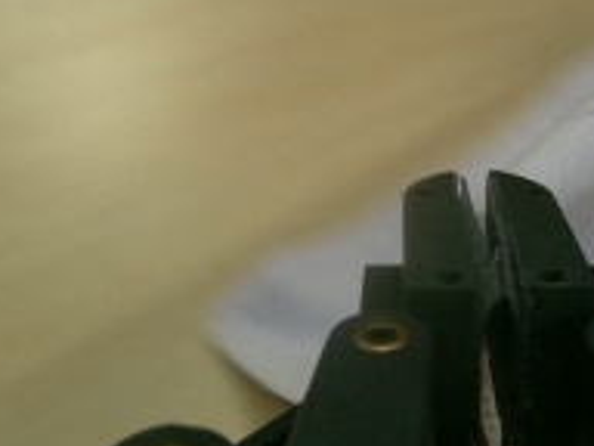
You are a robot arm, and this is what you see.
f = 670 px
Operator: If I drew a straight line from the spot at (x=218, y=29) to the spot at (x=273, y=271), how long would it be, in centimeters?
Robot: 16.4
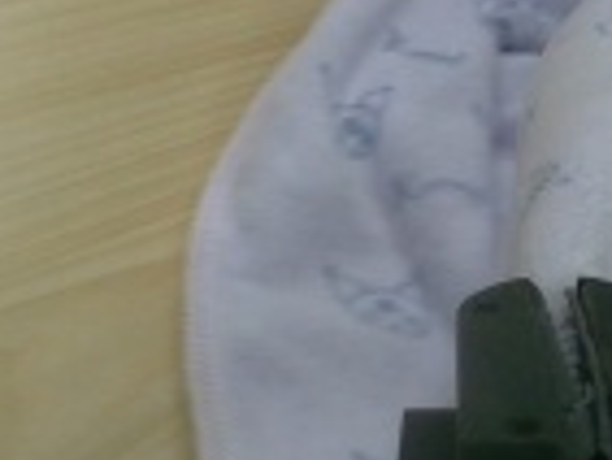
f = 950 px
Operator: If I drew a straight line from the spot at (x=588, y=206) to the spot at (x=349, y=292), how long would it be, in centimeters?
Robot: 7.8
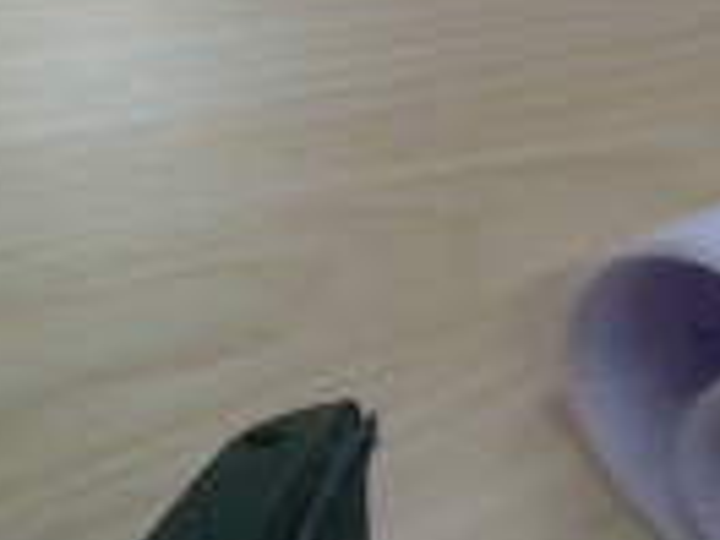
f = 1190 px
Operator: If I drew a straight line from the spot at (x=62, y=248) to the spot at (x=8, y=351), how long would it be, in centimeters?
Robot: 2.2
